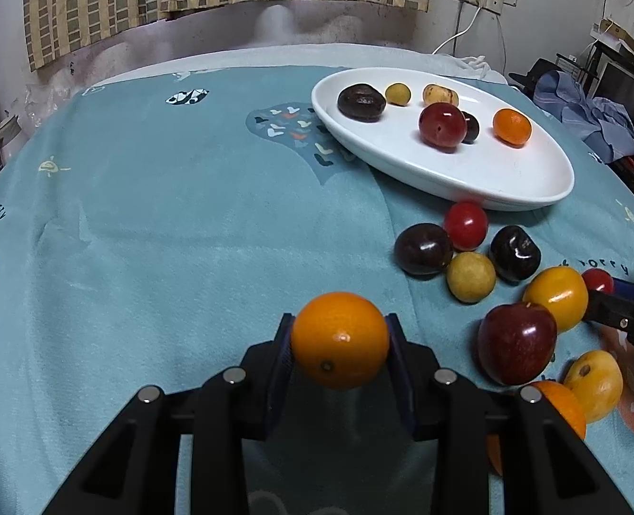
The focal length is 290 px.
Can you tell how far pixel column 557, row 364 is from the camera in millimetres? Somewhere near 110 mm.
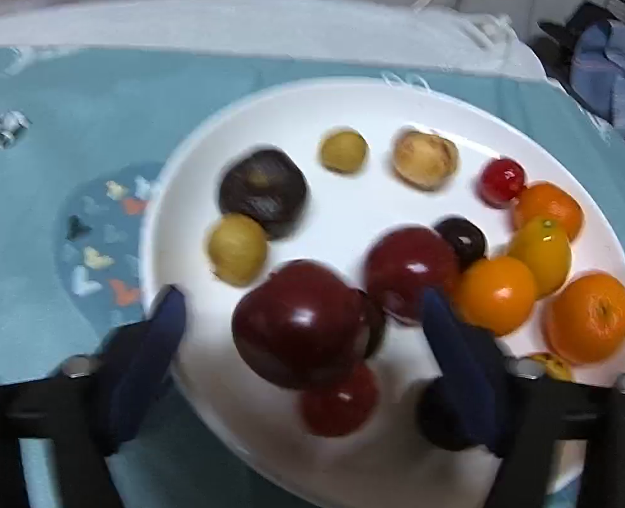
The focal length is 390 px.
Can you tell how far pixel column 238, row 501 is from the camera in millimetres? Somewhere near 119 mm.
